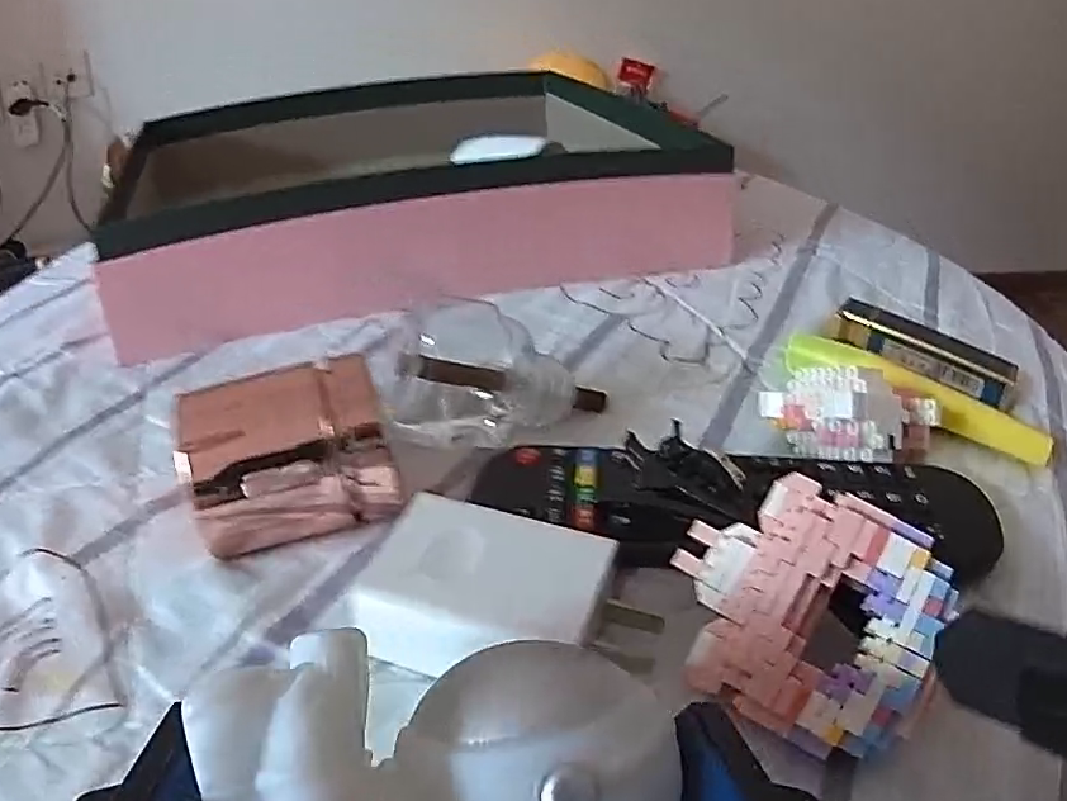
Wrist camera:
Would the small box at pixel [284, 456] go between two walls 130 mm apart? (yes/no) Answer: yes
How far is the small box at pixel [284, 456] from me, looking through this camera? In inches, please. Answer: approximately 7.4 in
